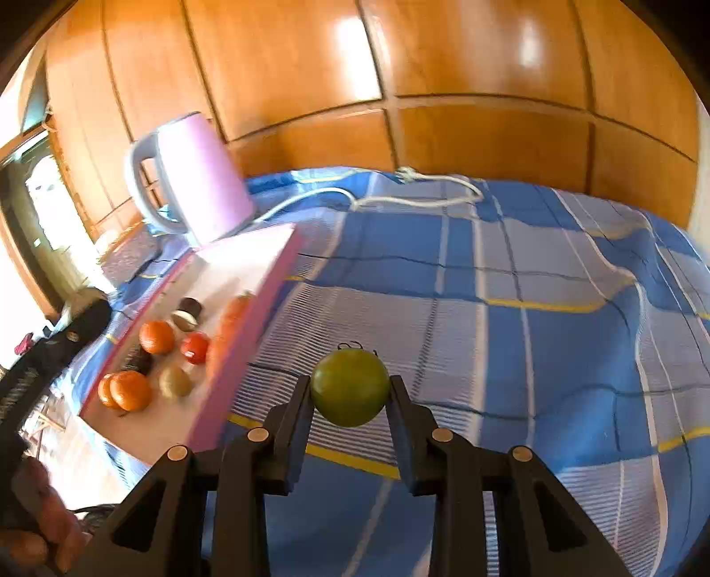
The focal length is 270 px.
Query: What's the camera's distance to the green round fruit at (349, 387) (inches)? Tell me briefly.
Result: From the lens, the green round fruit at (349, 387) is about 4.1in away.
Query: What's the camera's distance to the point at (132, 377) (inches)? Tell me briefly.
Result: Along the camera's viewing axis, the point at (132, 377) is 7.2in out.
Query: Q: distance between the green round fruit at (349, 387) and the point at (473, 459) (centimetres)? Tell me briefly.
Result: The green round fruit at (349, 387) and the point at (473, 459) are 5.4cm apart.
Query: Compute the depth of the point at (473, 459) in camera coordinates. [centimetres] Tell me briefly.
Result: From the lens, the point at (473, 459) is about 6.5cm away.
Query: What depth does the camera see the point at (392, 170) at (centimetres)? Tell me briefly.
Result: Relative to the camera, the point at (392, 170) sits at a depth of 47.0cm.
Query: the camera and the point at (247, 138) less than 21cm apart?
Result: No
